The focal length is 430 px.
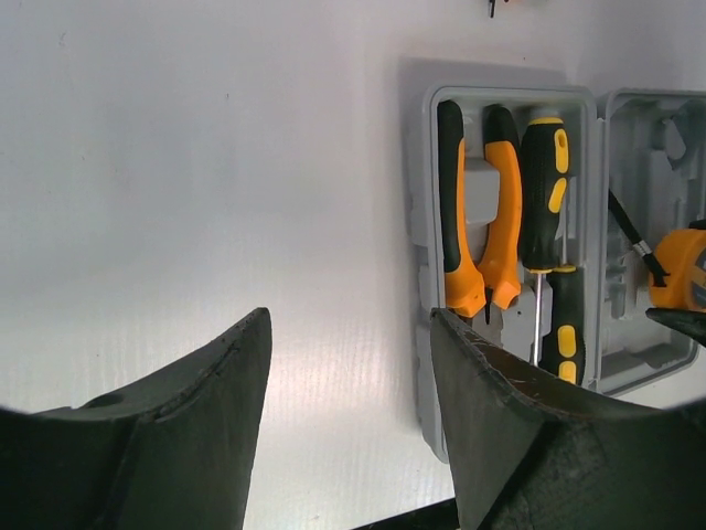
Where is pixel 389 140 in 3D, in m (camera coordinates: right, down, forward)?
(0.018, -0.065, 0.222)

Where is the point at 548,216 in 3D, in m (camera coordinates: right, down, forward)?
(0.108, -0.027, 0.239)

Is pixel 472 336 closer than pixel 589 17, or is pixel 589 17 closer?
pixel 472 336

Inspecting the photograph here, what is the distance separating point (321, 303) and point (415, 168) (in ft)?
0.275

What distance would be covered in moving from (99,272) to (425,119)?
16.2cm

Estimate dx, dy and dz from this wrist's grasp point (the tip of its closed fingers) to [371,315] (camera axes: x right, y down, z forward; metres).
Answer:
(0.010, 0.008, 0.081)

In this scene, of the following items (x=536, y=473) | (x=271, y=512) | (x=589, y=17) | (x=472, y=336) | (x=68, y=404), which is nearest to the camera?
(x=536, y=473)

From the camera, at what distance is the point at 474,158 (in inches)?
9.46

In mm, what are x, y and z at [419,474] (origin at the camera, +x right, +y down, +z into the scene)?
(39, 126, 258)

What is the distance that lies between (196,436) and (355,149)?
164mm

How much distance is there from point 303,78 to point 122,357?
147 mm

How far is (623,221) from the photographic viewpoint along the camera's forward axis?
280 mm

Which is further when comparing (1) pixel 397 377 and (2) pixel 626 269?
(2) pixel 626 269

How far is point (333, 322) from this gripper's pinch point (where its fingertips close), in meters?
0.073

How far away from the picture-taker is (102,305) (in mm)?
174

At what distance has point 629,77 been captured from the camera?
0.293 meters

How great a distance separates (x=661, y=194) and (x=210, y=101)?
0.297 m

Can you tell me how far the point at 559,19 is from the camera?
0.850 feet

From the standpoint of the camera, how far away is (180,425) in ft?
0.240

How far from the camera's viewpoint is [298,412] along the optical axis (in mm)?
219

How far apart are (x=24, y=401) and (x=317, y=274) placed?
0.425ft

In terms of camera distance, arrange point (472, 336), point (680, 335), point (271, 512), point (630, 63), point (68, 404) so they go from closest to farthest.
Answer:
point (472, 336) < point (68, 404) < point (271, 512) < point (630, 63) < point (680, 335)

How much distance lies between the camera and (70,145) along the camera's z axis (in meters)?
0.163

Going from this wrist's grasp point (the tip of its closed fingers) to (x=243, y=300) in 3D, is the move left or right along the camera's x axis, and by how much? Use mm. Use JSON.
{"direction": "left", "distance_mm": 50}

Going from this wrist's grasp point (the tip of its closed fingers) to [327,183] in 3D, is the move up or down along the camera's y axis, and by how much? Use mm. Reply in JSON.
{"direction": "up", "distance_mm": 59}

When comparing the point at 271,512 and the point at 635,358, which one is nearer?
the point at 271,512

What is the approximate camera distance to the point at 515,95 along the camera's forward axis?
22.6cm
